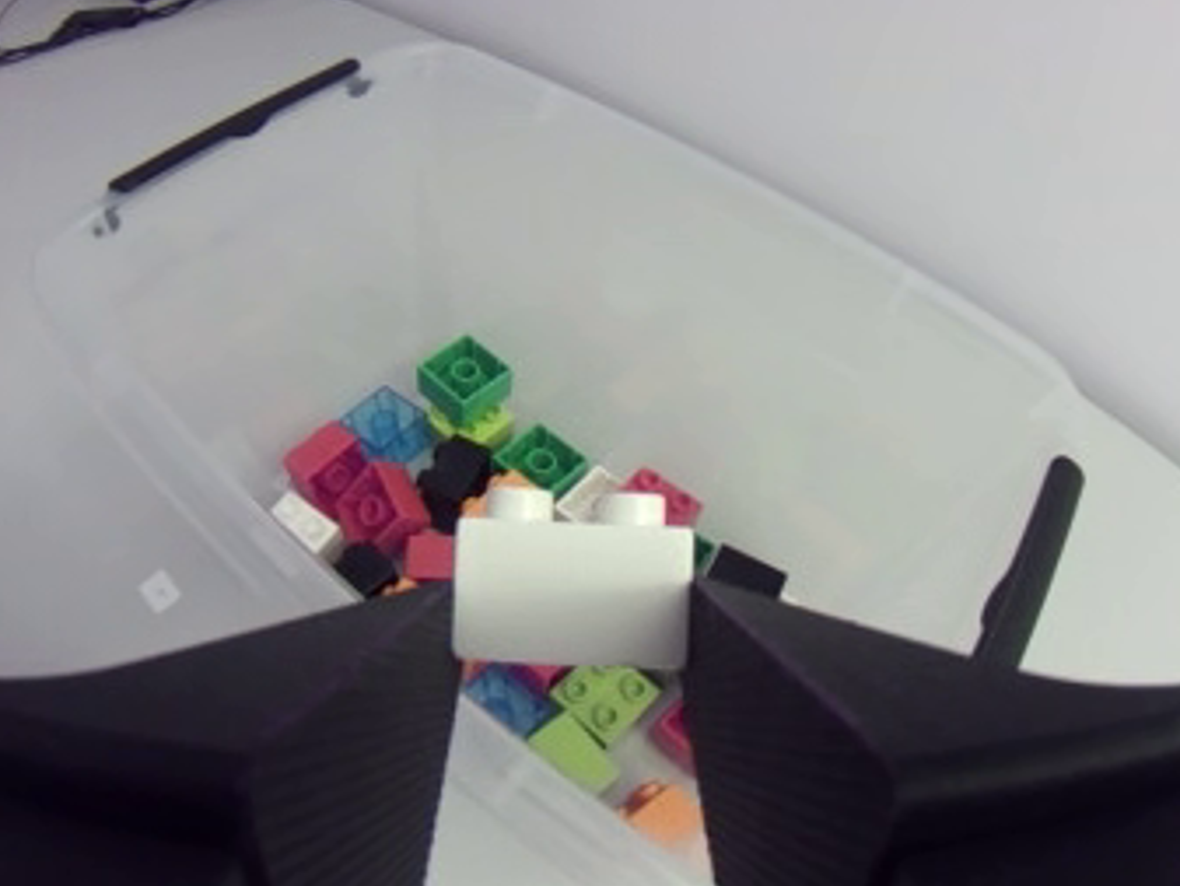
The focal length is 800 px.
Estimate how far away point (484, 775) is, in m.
0.13
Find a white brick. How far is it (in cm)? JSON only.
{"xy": [568, 586], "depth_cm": 10.1}
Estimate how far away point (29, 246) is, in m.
0.46
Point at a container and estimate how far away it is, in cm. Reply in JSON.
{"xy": [859, 376], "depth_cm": 25.0}
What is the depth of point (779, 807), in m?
0.06
